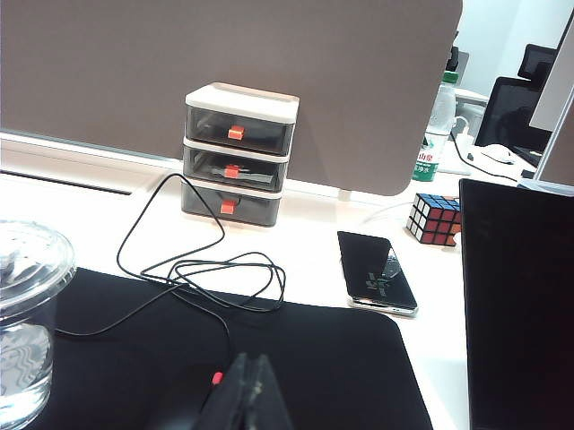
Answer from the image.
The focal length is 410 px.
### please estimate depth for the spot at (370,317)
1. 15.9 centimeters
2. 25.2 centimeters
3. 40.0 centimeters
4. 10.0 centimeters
3

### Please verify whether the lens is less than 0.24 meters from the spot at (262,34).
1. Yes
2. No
2

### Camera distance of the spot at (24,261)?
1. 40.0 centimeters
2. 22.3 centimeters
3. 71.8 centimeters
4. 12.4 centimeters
2

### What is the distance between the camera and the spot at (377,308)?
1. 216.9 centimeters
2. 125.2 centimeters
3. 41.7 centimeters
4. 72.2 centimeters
3

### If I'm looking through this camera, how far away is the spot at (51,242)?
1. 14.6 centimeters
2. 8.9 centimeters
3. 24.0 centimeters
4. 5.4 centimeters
3

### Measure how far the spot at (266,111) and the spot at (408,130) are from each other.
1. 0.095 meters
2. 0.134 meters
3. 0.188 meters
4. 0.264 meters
4

